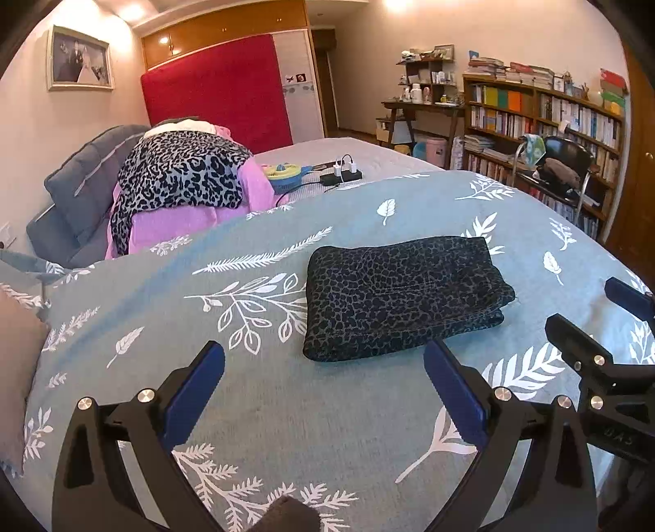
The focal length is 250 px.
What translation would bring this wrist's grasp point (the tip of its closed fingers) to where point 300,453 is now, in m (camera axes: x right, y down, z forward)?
(-0.024, 0.160, 0.086)

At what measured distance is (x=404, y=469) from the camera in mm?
183

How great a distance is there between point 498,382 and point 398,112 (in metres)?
3.51

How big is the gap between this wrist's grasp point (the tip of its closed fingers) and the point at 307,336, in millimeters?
177

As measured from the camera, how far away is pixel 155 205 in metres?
0.78

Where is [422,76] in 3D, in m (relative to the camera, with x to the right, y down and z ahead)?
(1.216, -2.384, 2.248)

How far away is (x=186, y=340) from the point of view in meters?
0.35

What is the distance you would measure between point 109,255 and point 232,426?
102.7 cm

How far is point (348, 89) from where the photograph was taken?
398.5cm

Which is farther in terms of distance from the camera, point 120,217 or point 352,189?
point 120,217

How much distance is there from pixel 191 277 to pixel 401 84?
3332 millimetres

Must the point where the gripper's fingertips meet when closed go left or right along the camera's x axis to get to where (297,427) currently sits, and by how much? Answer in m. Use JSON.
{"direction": "left", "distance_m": 0.030}

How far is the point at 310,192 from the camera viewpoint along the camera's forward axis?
3.966 ft

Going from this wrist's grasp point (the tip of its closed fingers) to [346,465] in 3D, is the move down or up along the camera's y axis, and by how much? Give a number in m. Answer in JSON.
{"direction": "down", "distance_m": 0.163}

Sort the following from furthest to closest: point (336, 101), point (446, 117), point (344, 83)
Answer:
point (336, 101) > point (344, 83) > point (446, 117)

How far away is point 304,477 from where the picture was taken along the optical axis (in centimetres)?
19.1

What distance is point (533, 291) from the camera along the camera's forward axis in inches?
12.92

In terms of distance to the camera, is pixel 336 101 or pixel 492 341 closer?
pixel 492 341

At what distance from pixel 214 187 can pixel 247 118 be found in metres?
2.37

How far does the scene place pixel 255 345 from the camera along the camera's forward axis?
34.4 centimetres

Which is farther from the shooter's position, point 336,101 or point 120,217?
point 336,101

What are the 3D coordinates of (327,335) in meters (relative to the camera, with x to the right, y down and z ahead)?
(0.005, 0.077, 0.292)

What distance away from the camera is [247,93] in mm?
2400

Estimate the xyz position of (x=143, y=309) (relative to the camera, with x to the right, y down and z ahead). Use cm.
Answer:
(-36.5, 8.0, 41.2)

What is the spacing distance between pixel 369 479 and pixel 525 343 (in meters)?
0.27

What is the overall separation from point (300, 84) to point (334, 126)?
2.41 metres

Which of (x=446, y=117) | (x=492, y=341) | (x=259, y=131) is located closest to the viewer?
(x=492, y=341)
